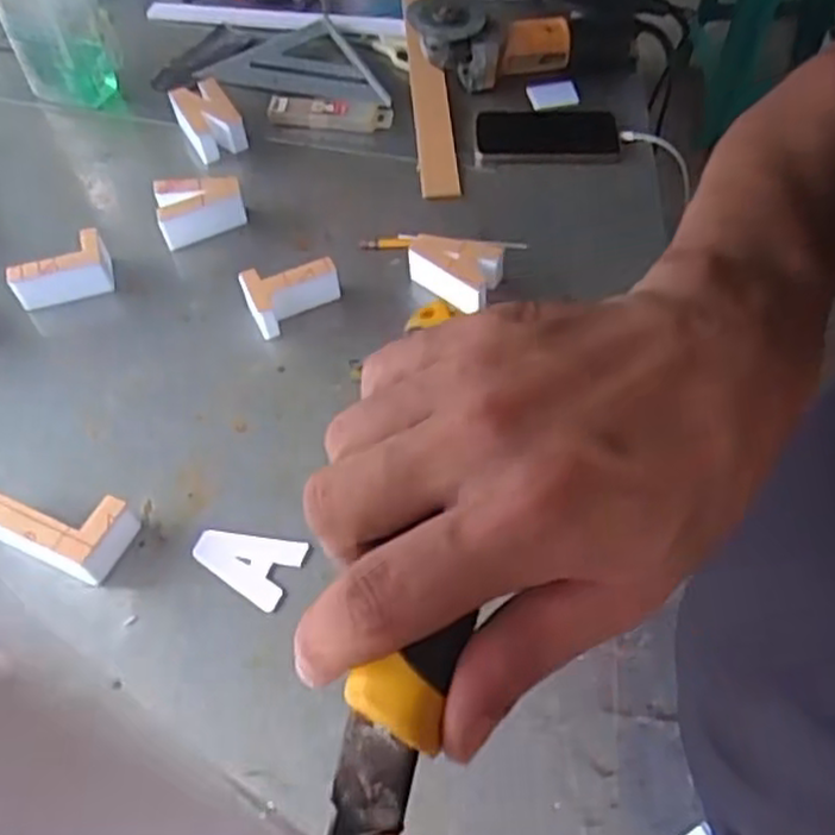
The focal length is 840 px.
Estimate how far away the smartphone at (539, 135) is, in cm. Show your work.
Edge pixels: (474, 138), (619, 135)
Physical size across the view: about 16.3 cm
Size in the image = sqrt((619 - 474)^2 + (138 - 135)^2) = 145 px
Depth = focal length * physical size / size in the image = 840 * 16.3 / 145 = 94.4 cm
